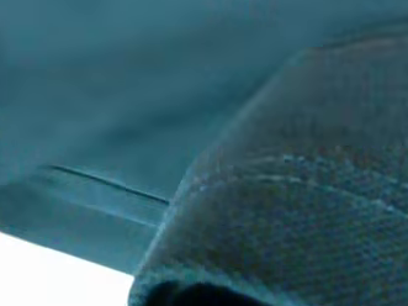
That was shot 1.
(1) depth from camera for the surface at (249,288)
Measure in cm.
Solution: Approx. 7.6 centimeters
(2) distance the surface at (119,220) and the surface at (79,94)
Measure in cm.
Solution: Approx. 6.8 centimeters
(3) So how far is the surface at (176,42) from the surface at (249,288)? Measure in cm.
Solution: Approx. 10.6 centimeters
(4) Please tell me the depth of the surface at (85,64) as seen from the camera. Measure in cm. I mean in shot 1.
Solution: Approx. 17.4 centimeters
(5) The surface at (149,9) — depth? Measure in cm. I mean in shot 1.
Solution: Approx. 15.2 centimeters
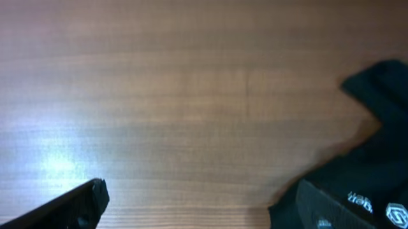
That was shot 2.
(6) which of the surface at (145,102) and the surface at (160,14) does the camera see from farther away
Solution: The surface at (160,14)
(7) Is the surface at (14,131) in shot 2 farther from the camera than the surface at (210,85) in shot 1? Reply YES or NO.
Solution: YES
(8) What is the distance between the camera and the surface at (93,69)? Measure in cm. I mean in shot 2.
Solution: Approx. 38.0 centimeters
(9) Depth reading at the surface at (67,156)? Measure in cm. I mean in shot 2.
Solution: Approx. 31.1 centimeters
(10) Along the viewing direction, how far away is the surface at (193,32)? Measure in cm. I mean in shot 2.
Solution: Approx. 40.8 centimeters
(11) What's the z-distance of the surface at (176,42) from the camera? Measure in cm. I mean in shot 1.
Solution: Approx. 15.4 centimeters
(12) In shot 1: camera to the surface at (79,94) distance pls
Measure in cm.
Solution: Approx. 18.1 centimeters
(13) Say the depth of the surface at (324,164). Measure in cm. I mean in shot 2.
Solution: Approx. 29.1 centimeters
